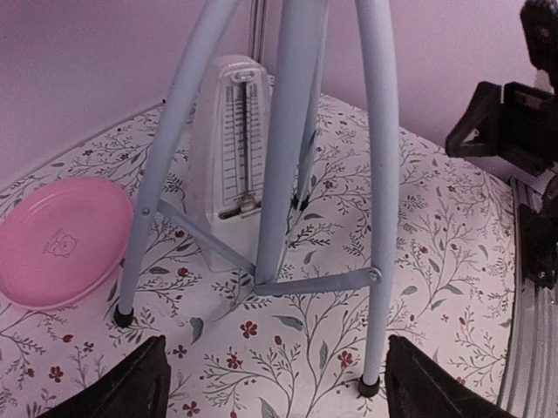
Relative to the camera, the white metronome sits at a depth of 8.9 inches.
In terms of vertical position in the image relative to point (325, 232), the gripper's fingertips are further down.
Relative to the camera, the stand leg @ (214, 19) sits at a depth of 4.1 inches.
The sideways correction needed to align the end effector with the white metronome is 1.4 inches left.
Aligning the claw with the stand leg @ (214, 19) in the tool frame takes 1.0 inches left and 4.4 inches up.
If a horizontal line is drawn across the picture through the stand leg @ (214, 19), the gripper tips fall below it.
